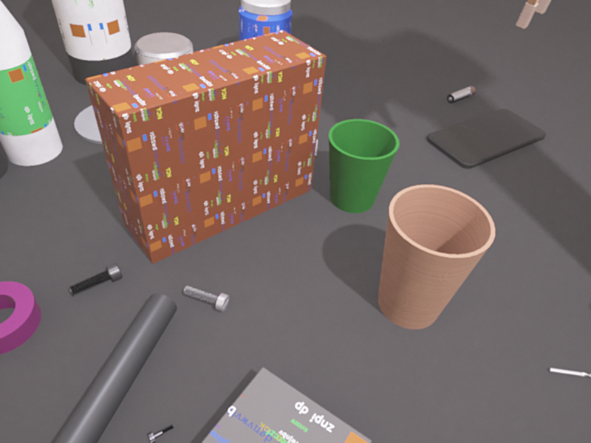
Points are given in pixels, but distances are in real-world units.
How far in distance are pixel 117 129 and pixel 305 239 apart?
8.34 inches

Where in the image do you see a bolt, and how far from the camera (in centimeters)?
[101, 277], 41.2 centimeters

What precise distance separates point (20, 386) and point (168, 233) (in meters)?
0.164

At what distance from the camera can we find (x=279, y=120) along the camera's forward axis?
1.419 feet

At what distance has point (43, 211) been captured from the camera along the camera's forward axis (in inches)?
18.94

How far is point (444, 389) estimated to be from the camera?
1.210 ft

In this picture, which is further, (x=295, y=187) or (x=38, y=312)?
(x=295, y=187)

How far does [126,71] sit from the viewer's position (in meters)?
0.375

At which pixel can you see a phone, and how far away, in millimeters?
(485, 138), 620 millimeters

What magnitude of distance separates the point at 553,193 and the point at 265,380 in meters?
0.424

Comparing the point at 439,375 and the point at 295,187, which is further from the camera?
the point at 295,187

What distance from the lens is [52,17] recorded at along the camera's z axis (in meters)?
0.828

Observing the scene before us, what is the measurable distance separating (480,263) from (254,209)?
23.6 cm

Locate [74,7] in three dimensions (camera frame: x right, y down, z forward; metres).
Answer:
(-0.279, -0.271, 0.590)

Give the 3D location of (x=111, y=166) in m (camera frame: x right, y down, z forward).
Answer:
(-0.164, -0.049, 0.414)

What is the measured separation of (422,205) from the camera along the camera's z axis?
1.277 ft

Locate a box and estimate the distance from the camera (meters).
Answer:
(209, 137), 0.392 meters

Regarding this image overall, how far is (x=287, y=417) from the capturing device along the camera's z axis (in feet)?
1.049

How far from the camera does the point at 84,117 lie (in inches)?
23.73

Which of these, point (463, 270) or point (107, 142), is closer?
point (463, 270)
